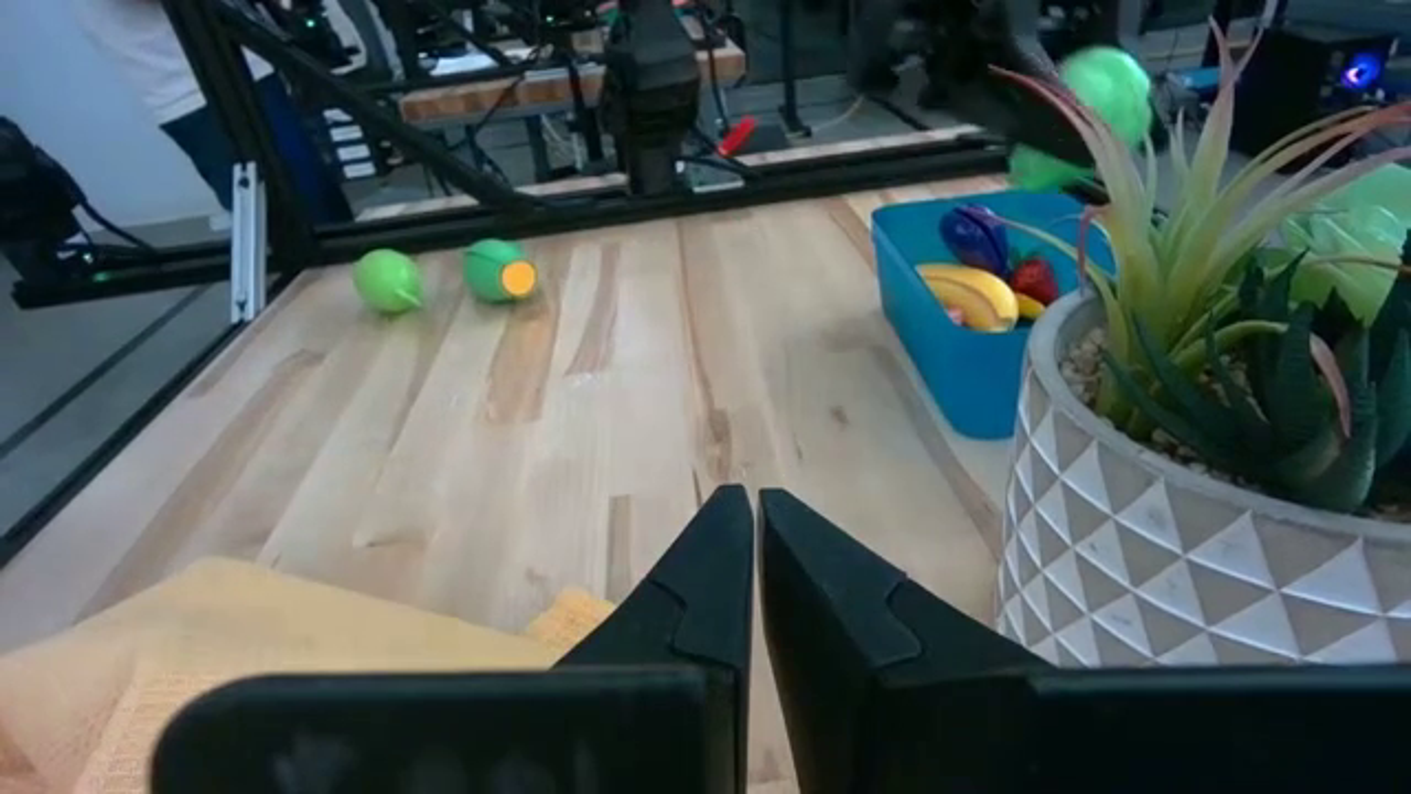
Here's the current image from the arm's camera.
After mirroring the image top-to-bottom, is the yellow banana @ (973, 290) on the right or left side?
right
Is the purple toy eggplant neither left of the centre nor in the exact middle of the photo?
yes
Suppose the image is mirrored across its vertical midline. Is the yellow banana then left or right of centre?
left
